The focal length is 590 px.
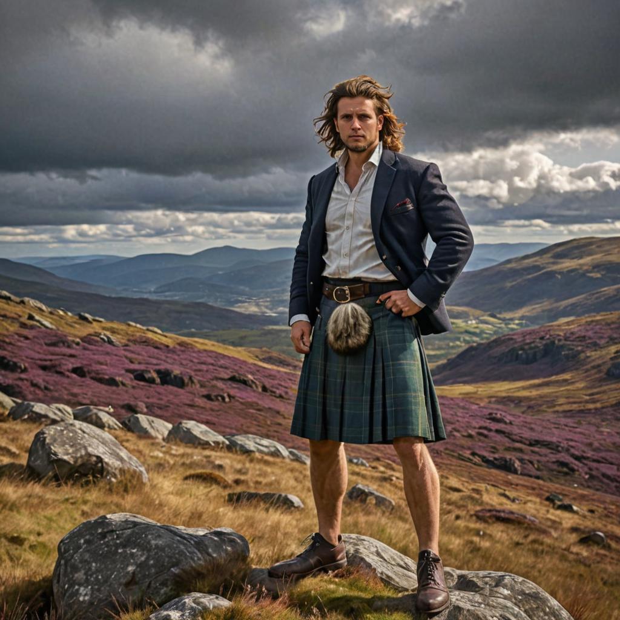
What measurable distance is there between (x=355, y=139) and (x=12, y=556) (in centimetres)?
496

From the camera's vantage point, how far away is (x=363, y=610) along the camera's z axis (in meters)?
4.38

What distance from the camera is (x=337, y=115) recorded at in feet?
16.4

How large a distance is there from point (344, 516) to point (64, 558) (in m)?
6.60

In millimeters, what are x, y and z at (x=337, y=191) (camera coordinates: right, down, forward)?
(238, -1022, 5133)

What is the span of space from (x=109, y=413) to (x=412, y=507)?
23898 millimetres

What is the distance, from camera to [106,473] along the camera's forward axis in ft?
29.4

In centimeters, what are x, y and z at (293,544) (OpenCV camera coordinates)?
(-18, 261, 660)

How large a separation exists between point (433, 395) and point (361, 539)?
2.15 meters

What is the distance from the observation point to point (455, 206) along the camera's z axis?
15.3 ft

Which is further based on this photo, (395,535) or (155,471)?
(155,471)

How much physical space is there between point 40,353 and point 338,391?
127ft

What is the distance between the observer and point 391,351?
4680 millimetres

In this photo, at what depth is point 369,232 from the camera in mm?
4832

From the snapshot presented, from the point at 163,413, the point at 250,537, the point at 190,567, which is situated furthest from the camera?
the point at 163,413

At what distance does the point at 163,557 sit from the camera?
15.6 feet

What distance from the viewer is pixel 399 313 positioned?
472 centimetres

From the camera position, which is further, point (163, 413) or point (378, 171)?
point (163, 413)

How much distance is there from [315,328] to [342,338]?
1.58 ft

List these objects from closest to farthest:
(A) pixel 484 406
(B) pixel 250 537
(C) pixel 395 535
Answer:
(B) pixel 250 537 < (C) pixel 395 535 < (A) pixel 484 406

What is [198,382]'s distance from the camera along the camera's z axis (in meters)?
44.2

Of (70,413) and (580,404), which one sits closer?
(70,413)

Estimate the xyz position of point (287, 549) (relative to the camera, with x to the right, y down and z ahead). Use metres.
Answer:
(-0.24, 2.52, 6.25)
